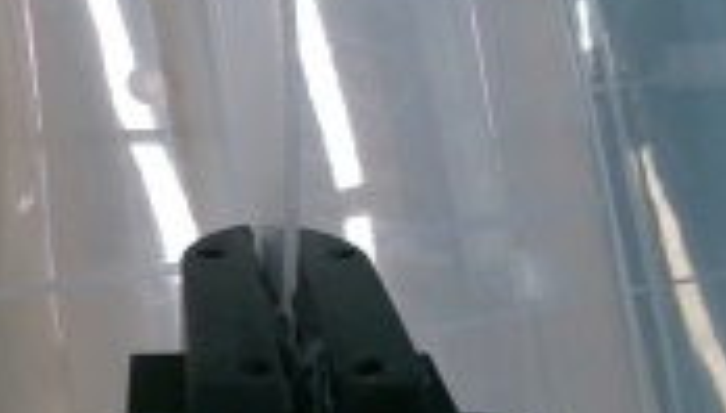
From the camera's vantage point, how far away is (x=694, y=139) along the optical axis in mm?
327

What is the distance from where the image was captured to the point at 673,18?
32.9 centimetres

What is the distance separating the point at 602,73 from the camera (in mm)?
317

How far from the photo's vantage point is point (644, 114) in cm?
32.1

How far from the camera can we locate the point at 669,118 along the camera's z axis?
1.065 feet

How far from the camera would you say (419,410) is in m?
0.079

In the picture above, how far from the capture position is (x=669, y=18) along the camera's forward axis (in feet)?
1.078
